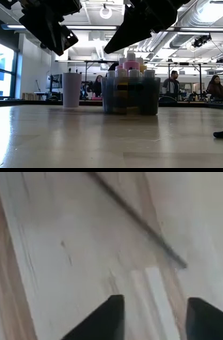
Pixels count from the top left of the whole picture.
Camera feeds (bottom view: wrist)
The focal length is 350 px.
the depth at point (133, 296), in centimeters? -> 22.6
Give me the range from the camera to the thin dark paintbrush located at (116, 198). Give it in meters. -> 0.236
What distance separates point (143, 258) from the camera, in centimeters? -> 23.1
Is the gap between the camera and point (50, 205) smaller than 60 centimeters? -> yes
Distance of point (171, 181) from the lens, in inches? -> 9.6
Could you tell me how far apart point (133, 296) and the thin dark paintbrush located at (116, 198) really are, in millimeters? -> 67
